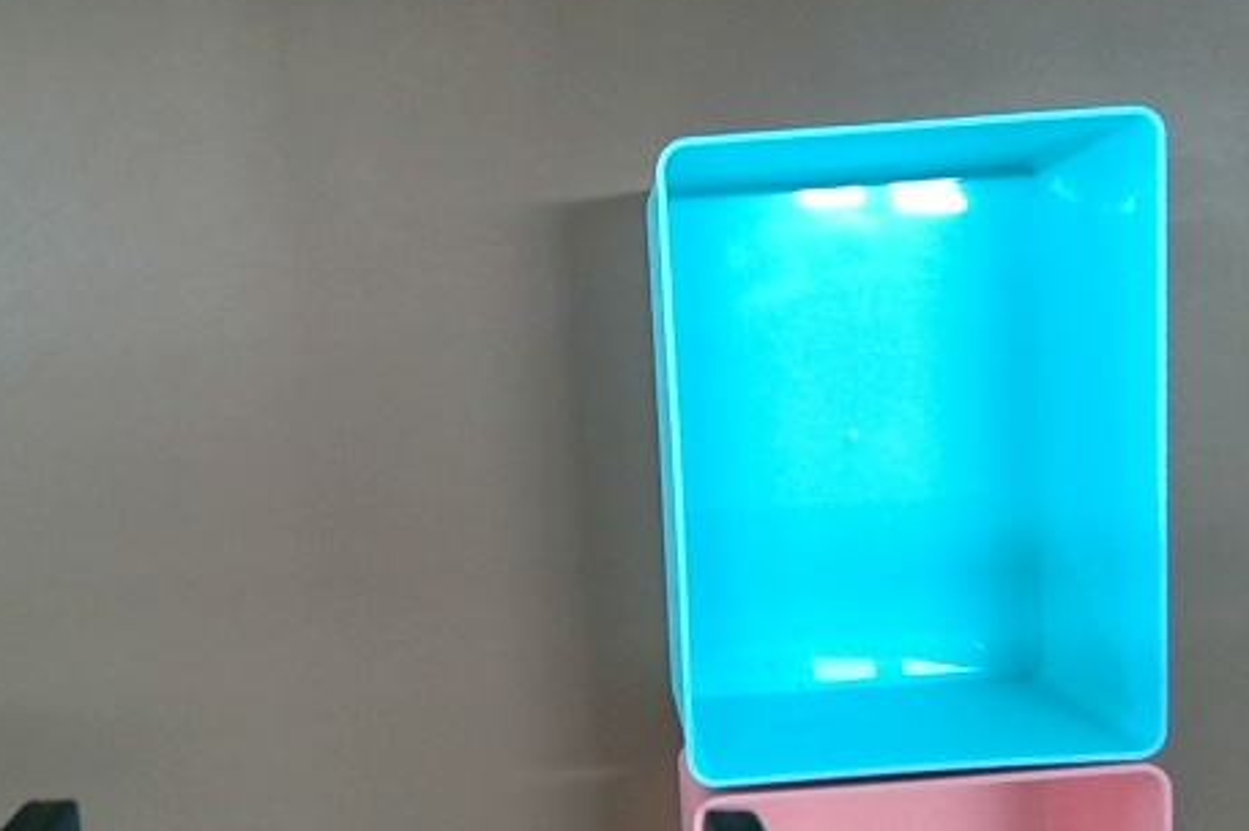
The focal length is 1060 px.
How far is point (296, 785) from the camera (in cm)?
62.8
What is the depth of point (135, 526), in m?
0.615
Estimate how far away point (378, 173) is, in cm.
59.5
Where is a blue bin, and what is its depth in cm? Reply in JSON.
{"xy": [911, 312], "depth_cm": 59.9}
